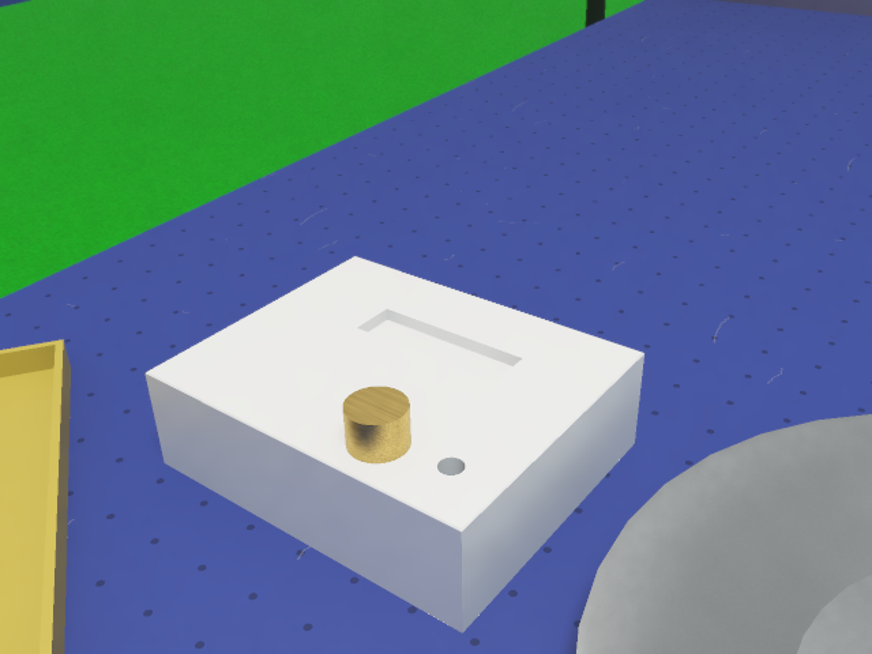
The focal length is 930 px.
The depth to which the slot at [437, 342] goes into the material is 0.5 cm.
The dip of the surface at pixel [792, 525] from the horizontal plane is 13 degrees.
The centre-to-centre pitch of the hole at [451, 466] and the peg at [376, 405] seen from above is 2.4 cm.
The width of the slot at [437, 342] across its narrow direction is 1.7 cm.
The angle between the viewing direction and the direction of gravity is 59 degrees.
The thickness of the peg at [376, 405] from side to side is 2.0 cm.
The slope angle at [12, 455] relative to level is 0 degrees.
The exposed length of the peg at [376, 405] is 1.4 cm.
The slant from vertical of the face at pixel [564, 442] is 1 degree.
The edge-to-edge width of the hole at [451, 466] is 0.8 cm.
